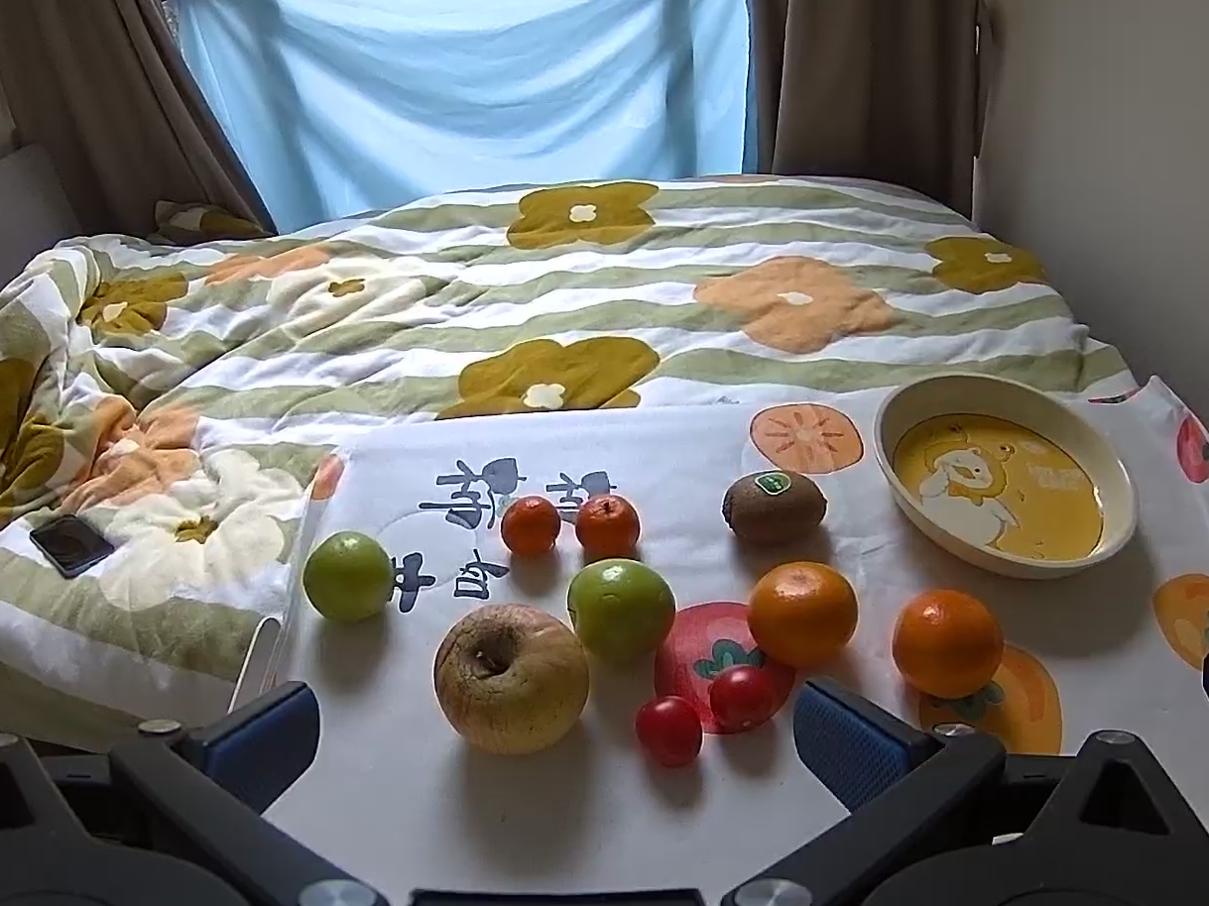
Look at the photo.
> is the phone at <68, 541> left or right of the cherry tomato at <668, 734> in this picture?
Left.
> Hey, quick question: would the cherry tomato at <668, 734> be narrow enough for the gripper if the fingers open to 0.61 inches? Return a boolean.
False
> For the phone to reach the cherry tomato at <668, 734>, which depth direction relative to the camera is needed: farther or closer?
Closer.
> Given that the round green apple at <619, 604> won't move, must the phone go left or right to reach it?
Right.
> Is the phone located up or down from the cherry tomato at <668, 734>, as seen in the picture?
Up.
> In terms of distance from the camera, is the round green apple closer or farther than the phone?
Closer.
